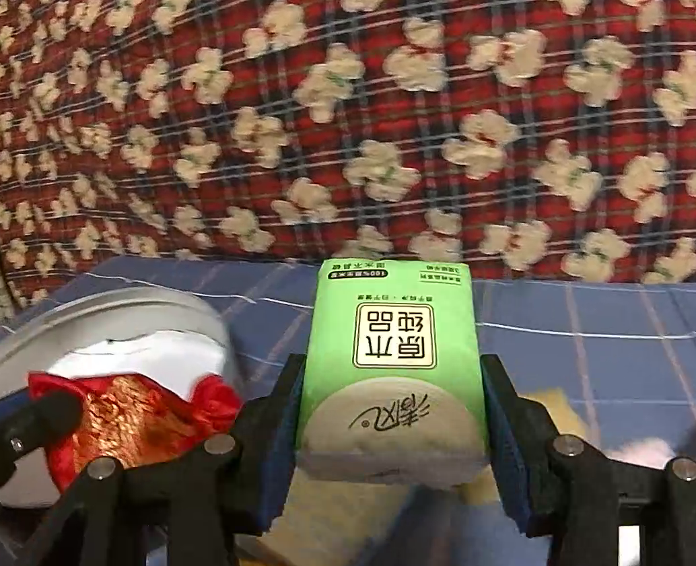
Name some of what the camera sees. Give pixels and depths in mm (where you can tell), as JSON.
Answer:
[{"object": "green tissue pack", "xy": [393, 373], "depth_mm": 103}, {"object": "red pouch", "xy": [137, 427]}, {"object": "metal tin", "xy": [117, 326], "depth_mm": 385}]

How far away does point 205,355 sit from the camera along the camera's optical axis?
348 millimetres

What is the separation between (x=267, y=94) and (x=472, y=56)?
0.732ft

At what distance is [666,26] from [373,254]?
1.405 ft

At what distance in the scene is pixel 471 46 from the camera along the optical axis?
13.28 inches

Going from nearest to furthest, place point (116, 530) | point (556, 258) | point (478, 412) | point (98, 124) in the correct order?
point (116, 530)
point (478, 412)
point (556, 258)
point (98, 124)

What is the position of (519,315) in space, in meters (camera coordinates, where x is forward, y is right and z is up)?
(0.378, 0.166, -0.034)

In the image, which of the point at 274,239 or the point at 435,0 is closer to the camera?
the point at 435,0

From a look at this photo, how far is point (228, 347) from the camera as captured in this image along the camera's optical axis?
0.279m

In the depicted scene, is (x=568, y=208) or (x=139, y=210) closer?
(x=568, y=208)

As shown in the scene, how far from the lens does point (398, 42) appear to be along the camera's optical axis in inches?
13.93

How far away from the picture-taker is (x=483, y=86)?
355 mm

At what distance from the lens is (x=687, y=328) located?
301mm

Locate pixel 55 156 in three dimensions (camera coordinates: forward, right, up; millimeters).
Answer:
(649, -596, 237)

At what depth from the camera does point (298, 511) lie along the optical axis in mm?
165

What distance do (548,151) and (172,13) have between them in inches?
18.69

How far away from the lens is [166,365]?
35.3 centimetres

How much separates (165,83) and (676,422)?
63.8 cm
